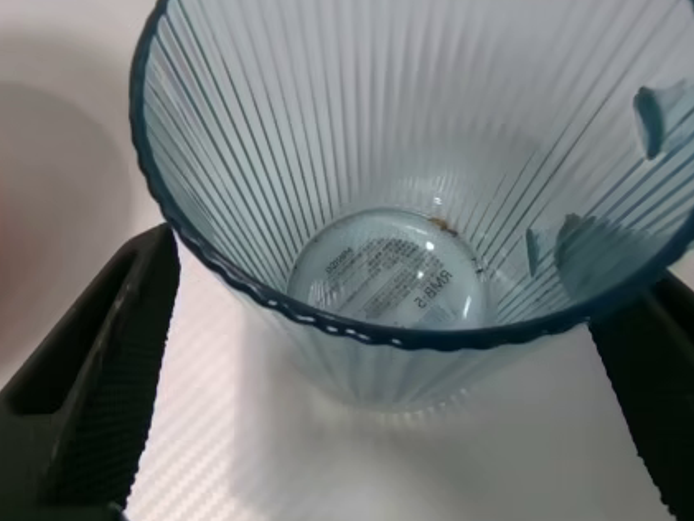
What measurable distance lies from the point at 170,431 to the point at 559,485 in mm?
115

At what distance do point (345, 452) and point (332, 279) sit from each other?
0.05 metres

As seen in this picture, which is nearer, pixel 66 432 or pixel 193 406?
pixel 66 432

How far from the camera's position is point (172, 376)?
0.17 metres

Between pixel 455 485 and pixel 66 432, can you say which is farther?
pixel 455 485

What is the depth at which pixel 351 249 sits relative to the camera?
16.4 cm

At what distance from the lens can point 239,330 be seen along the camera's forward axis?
0.17 meters

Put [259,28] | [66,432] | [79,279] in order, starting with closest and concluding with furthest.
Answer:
[66,432]
[259,28]
[79,279]

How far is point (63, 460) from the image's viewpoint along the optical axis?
68mm

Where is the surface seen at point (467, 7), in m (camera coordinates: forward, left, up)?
(0.120, -0.027, 0.057)

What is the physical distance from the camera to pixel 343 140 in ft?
0.48

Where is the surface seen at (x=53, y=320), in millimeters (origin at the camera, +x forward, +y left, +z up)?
(176, 99, -20)

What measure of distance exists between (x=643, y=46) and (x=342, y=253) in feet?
0.31

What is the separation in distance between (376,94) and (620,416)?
0.12 meters

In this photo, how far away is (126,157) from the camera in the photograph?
0.20m

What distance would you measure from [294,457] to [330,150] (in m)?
0.09

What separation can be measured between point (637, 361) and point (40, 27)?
265 millimetres

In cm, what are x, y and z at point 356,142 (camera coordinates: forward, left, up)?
(14.8, -0.3, 3.3)

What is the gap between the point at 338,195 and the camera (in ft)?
0.52

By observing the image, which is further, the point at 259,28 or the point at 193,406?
the point at 193,406

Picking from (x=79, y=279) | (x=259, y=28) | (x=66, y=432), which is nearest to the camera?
(x=66, y=432)

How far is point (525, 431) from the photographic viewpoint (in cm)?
15.8

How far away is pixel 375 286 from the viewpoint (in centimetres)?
16.0
